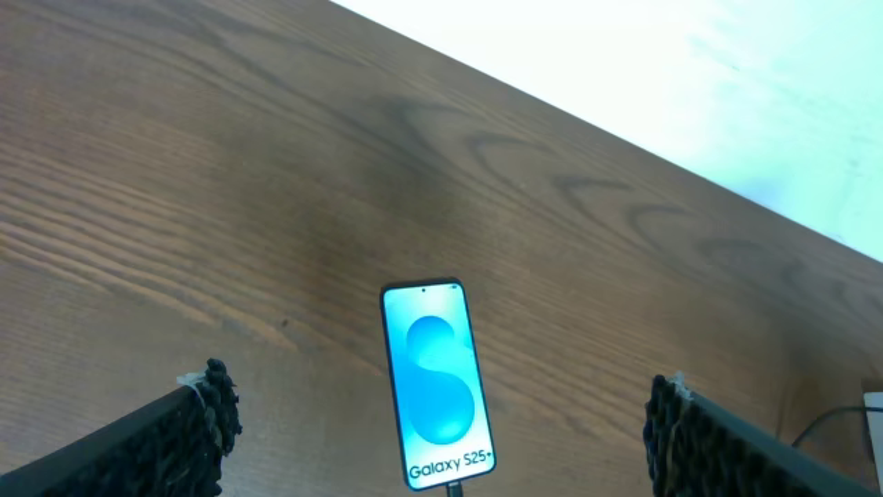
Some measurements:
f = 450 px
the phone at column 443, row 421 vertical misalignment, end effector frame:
down: 0.208 meters
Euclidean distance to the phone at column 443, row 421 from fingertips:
0.280 meters
